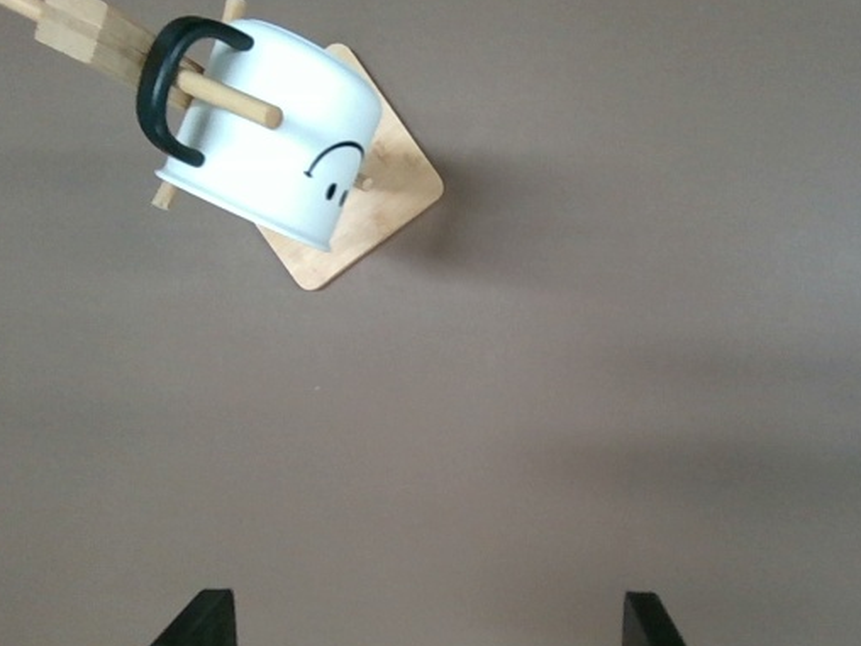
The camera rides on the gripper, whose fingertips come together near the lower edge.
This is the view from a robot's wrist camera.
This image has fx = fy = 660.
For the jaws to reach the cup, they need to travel 0.08 m left, 0.15 m up and 0.16 m forward.
